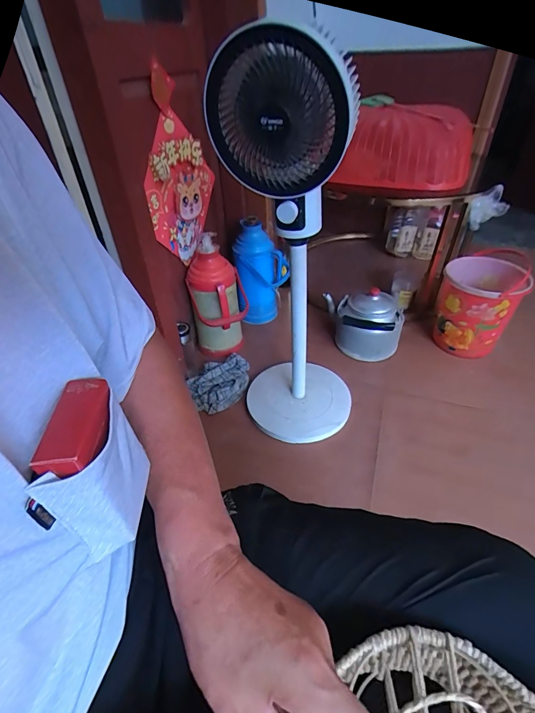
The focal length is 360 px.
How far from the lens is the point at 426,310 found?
1.386m

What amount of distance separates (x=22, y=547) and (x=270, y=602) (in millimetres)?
152

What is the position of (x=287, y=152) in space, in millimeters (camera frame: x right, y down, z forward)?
(29, -306, 548)

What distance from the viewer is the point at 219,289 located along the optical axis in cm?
105.6

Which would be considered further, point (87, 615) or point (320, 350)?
point (320, 350)

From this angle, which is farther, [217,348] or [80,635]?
[217,348]

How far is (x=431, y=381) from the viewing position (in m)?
1.141

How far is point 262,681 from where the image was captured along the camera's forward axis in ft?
0.698

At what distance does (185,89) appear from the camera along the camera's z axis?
961 mm

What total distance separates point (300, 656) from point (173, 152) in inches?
40.21

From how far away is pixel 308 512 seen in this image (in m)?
0.389

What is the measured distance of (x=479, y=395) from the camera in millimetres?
1088

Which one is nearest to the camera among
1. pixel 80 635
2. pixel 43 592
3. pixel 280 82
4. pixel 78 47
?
pixel 43 592

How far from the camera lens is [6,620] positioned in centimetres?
18.9

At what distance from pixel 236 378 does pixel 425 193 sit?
81.5 cm

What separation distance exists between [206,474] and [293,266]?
59.1 centimetres

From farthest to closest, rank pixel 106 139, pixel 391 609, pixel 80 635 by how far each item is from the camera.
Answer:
pixel 106 139, pixel 391 609, pixel 80 635

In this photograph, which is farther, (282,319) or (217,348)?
(282,319)

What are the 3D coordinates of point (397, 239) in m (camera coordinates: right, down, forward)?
(0.612, -0.551, 1.722)

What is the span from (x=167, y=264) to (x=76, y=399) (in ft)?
2.802

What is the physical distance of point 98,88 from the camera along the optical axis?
2.001 ft

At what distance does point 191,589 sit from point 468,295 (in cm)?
110.9

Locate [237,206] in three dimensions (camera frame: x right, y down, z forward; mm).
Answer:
(-98, -490, 1187)
